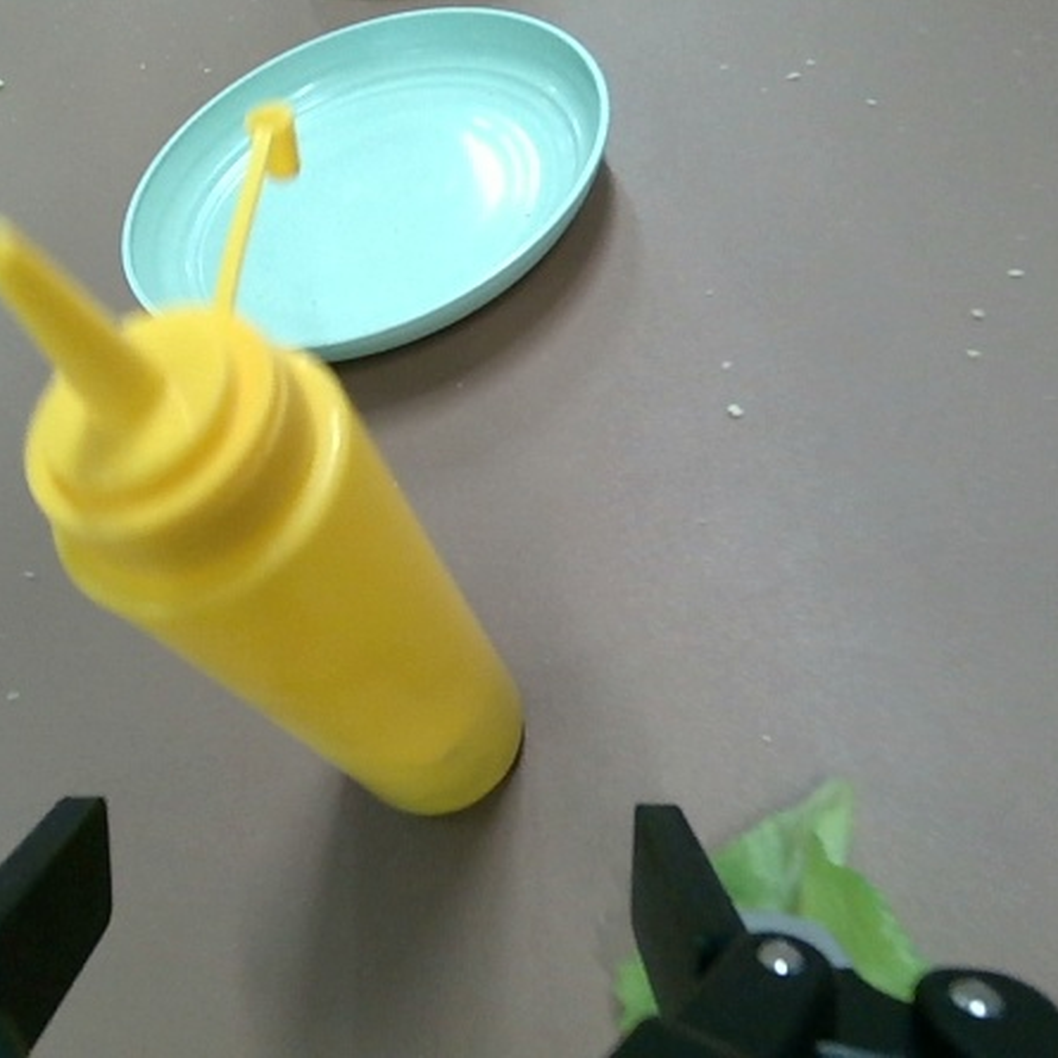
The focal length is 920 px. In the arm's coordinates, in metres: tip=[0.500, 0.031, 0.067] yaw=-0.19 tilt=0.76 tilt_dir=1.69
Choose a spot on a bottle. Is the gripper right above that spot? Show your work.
Bottle: pixel (296, 586)
Where the gripper would land: (480, 897)
Gap right in the picture ≈ 0.005 m (measured in the arm's xy plane; from this camera angle, the point appears left of the landing spot)
Gap up in the picture ≈ 0.021 m
Picture right, in the arm's axes = (cos(yaw), sin(yaw)) = (cos(-0.19), sin(-0.19)) = (0.982, -0.189)
Picture up, in the arm's axes = (-sin(yaw), cos(yaw)) = (0.189, 0.982)
Move = gap right × picture right + gap up × picture up = 0.005 × (0.982, -0.189) + 0.021 × (0.189, 0.982) = (0.009, 0.020) m
Target = tip + move = (0.500, 0.031) + (0.009, 0.020) = (0.509, 0.051) m
Length of the move = √(0.009² + 0.020²) = 0.022 m
Lined up (within 0.02 m)? 0.022 ≥ 0.02, so no
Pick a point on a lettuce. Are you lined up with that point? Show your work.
Lettuce: pixel (816, 892)
Where the gripper would land: (480, 897)
Gap right in the picture ≈ 0.076 m
Gap up in the picture ≈ -0.007 m
Picture right, in the arm's axes = (cos(yaw), sin(yaw)) = (cos(-0.19), sin(-0.19)) = (0.982, -0.189)
Picture up, in the arm's axes = (-sin(yaw), cos(yaw)) = (0.189, 0.982)
Move = gap right × picture right + gap up × picture up = 0.076 × (0.982, -0.189) + (-0.007) × (0.189, 0.982) = (0.073, -0.021) m
Target = tip + move = (0.500, 0.031) + (0.073, -0.021) = (0.573, 0.010) m
Length of the move = √(0.073² + (-0.021)²) = 0.076 m
Lined up (within 0.02 m)? 0.076 ≥ 0.02, so no
